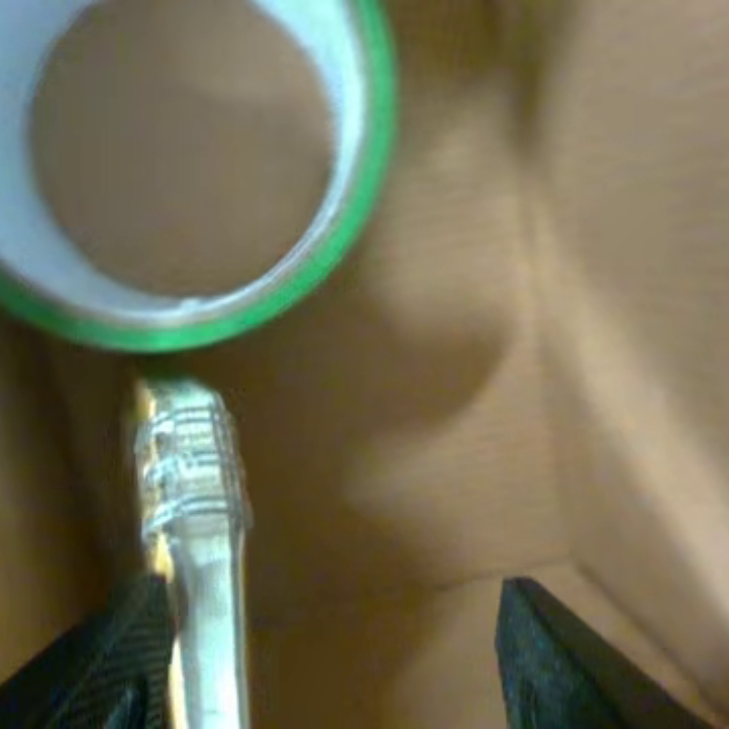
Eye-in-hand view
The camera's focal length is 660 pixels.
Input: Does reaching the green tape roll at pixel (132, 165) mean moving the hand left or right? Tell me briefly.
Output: I'm going with left.
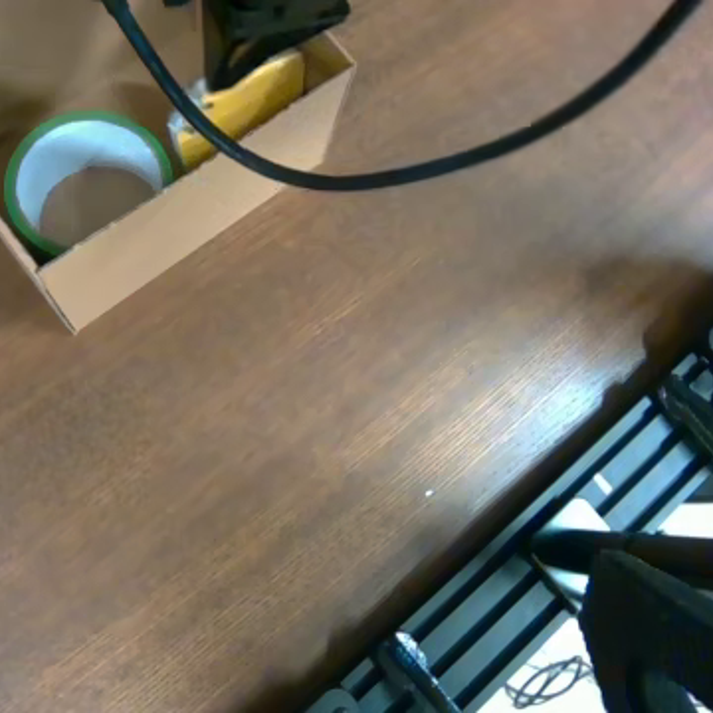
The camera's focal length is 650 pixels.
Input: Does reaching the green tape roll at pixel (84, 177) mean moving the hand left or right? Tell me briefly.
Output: I'm going with left.
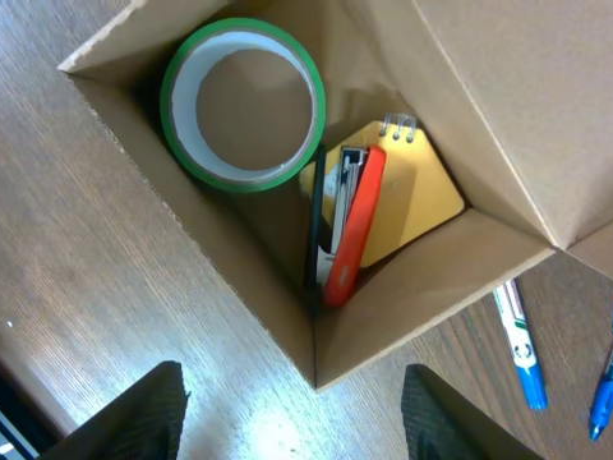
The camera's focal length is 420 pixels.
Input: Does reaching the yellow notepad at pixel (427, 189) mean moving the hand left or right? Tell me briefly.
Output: I'm going with right.
